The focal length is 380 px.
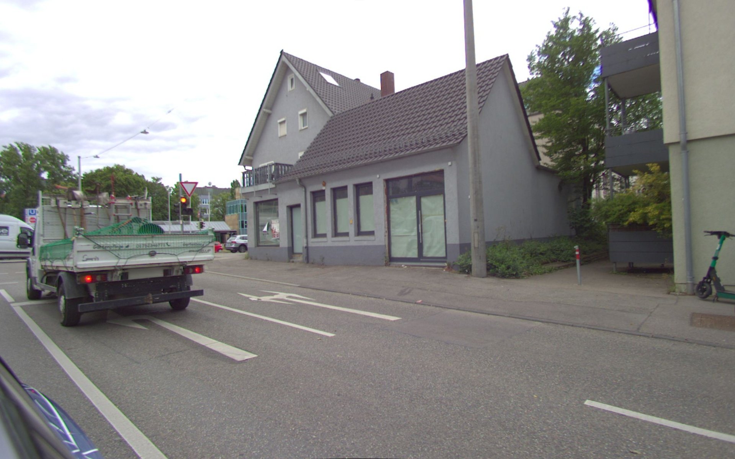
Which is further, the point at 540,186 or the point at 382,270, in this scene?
the point at 540,186

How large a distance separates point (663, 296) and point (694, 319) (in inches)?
71.3

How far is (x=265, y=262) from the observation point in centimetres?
1797

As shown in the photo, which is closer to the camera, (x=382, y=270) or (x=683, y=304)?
(x=683, y=304)

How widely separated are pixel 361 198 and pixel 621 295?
27.9ft

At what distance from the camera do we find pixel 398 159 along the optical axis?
39.7 ft

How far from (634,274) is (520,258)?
16.6 ft

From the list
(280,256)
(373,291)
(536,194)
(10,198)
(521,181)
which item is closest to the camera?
(373,291)

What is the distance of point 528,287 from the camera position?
910cm

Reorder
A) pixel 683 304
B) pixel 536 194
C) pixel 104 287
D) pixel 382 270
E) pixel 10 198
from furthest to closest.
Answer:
pixel 10 198
pixel 536 194
pixel 382 270
pixel 683 304
pixel 104 287

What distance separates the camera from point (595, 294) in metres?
8.12

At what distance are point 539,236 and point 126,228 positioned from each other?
14.8 metres

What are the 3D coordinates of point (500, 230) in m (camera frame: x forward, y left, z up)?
(13.13, -4.75, -0.07)

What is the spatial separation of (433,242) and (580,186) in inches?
535

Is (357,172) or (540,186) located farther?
(540,186)

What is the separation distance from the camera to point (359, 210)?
45.9ft

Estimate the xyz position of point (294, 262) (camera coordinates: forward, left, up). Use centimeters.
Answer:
(1677, 293, -147)

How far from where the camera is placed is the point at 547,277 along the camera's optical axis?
11269 millimetres

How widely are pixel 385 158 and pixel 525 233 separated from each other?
6451 millimetres

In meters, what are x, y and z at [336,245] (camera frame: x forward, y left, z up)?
(14.64, 0.98, -0.65)

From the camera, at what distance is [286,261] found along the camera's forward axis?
1683 cm

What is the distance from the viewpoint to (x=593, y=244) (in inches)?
743

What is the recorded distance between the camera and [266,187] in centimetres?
1742
